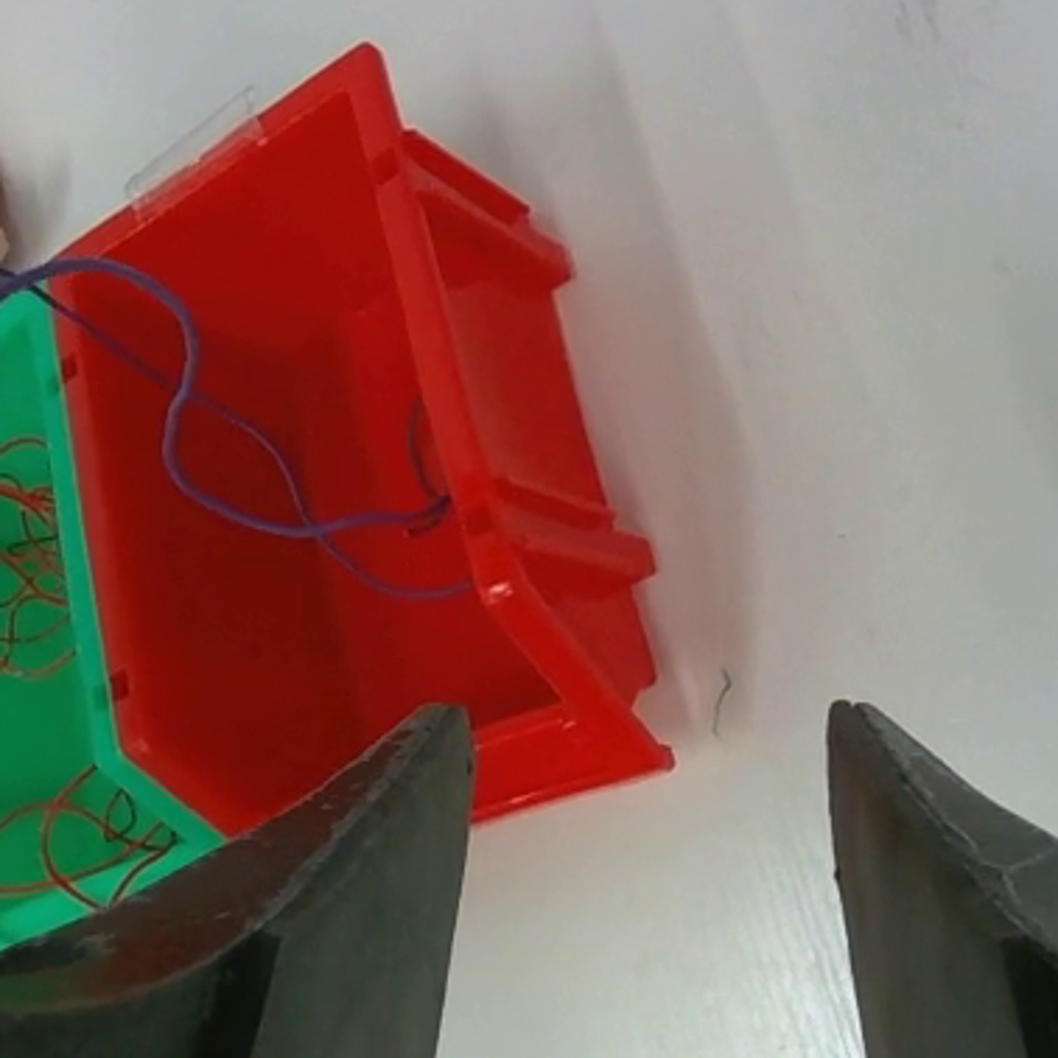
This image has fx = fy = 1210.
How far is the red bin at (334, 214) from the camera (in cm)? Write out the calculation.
True size: about 13.2 cm
Edges: (73, 469), (579, 416)
Apparent size = sqrt((579 - 73)^2 + (469 - 416)^2) = 509 px
Distance from the camera = focal length * true size / apparent size = 1210 * 13.2 / 509 = 31.4 cm
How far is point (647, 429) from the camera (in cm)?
32.7
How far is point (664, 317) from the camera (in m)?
0.327
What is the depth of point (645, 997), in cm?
31.2
